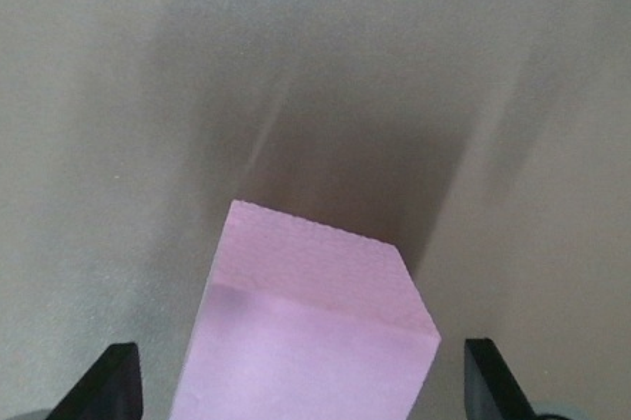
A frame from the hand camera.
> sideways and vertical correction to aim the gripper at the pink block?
0.004 m right and 0.018 m up.
